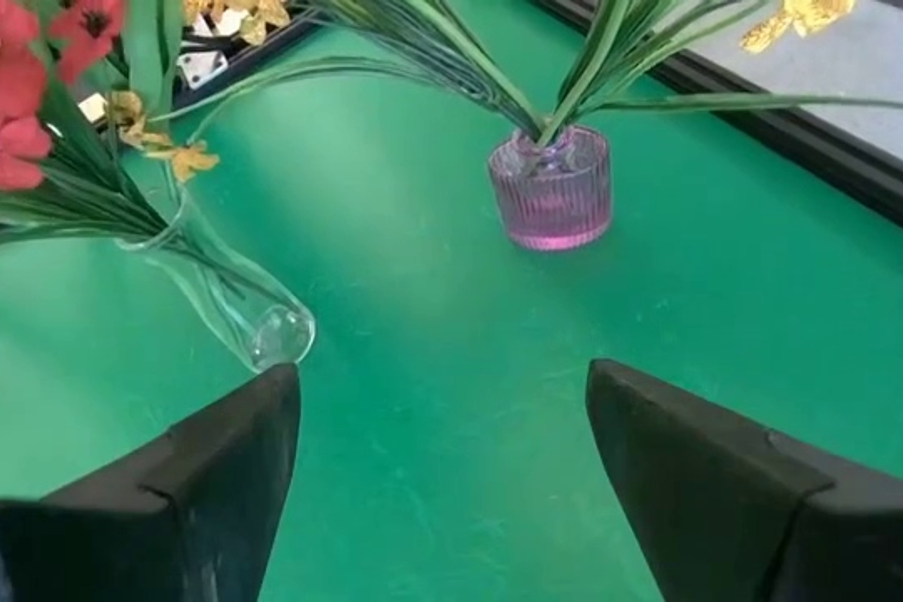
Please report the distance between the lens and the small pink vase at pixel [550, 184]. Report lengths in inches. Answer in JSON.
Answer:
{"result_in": 12.4}
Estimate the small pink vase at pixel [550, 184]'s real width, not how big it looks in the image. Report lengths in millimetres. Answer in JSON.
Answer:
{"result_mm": 68}
